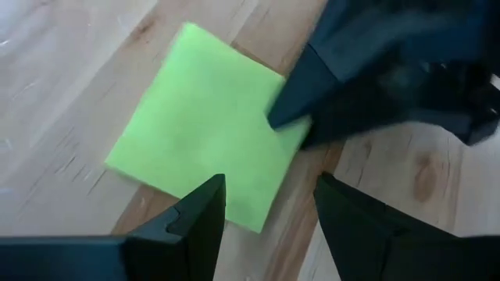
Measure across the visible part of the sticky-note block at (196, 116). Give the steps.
Physical size ≈ 7.9 cm
Opposite edges: (145, 93), (292, 160)
Size in pixels = sqrt((292 - 145)^2 + (160 - 93)^2) = 162 px
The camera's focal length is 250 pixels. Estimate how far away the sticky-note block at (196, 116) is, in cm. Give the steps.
Distance from the camera = focal length * physical size / size in pixels = 250 * 7.9 / 162 = 12.2 cm
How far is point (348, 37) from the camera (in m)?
0.10
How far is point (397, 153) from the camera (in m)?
0.16
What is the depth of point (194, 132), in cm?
12.1
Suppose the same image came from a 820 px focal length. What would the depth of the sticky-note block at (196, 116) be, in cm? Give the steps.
Distance from the camera = focal length * physical size / size in pixels = 820 * 7.9 / 162 = 40.0 cm
